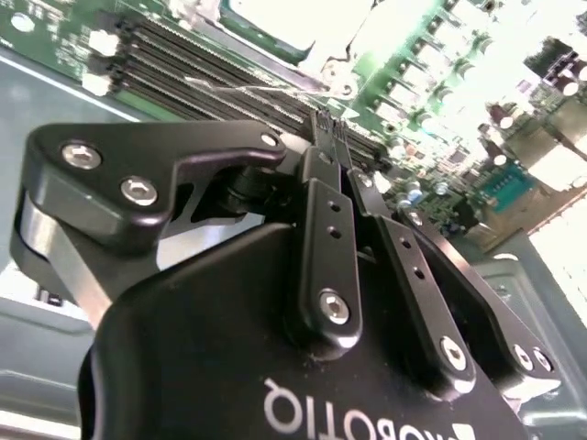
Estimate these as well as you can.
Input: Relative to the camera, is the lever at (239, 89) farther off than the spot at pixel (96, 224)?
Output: Yes.
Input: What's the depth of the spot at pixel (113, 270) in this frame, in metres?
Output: About 0.072 metres from the camera.
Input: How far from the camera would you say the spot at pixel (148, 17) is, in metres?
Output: Depth: 0.161 metres.
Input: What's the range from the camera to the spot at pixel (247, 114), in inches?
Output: Its depth is about 7.4 inches.
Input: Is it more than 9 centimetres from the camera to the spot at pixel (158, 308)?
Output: No.
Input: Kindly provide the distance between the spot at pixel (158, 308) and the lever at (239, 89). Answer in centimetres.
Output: About 14.3 centimetres apart.
